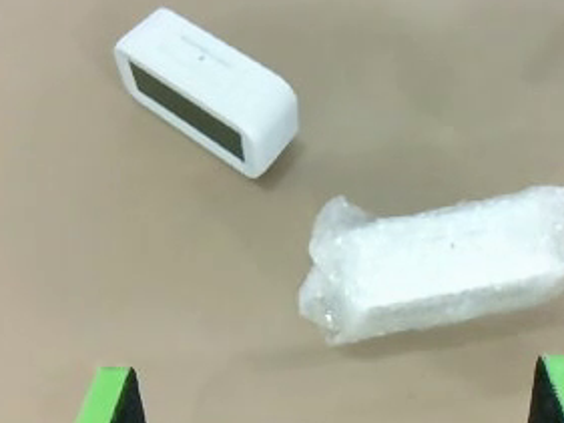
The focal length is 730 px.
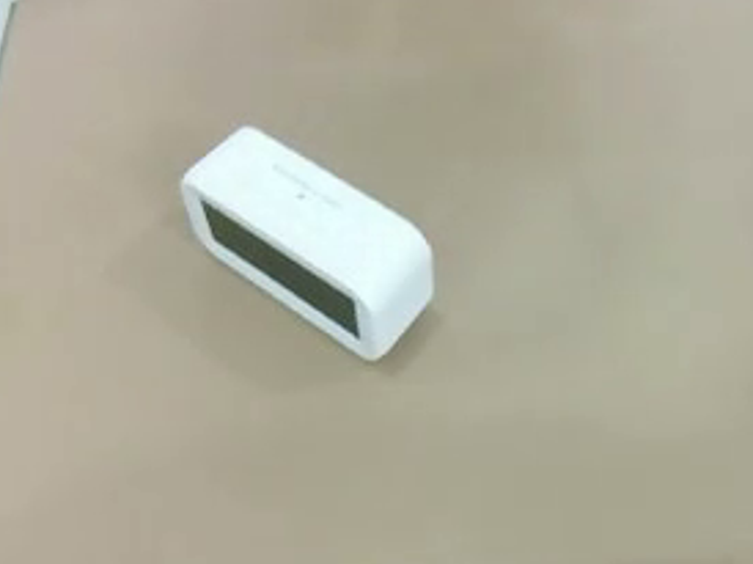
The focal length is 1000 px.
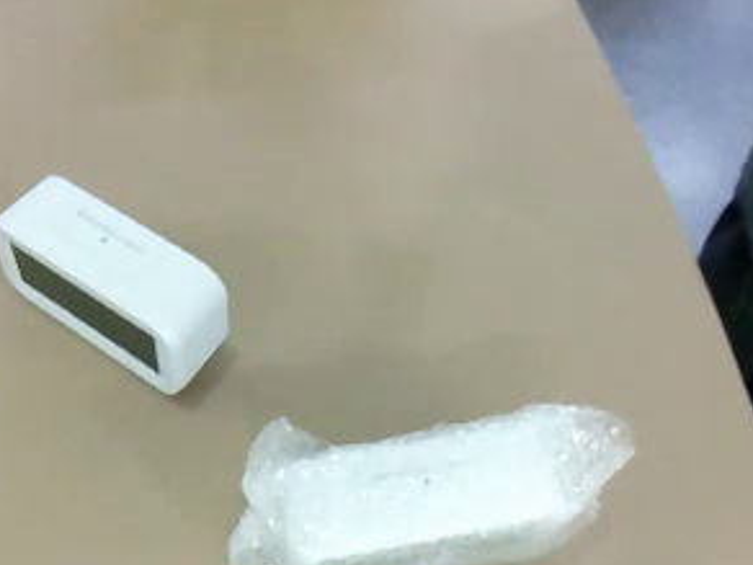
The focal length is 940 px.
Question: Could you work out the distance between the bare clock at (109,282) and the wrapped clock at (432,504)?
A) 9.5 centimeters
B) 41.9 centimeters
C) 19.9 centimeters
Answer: C) 19.9 centimeters

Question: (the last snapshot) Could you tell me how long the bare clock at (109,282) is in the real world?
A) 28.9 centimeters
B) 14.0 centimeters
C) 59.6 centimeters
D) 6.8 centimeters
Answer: B) 14.0 centimeters

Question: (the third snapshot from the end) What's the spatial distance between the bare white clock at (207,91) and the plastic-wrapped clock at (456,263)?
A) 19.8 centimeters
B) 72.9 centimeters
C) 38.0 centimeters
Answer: A) 19.8 centimeters

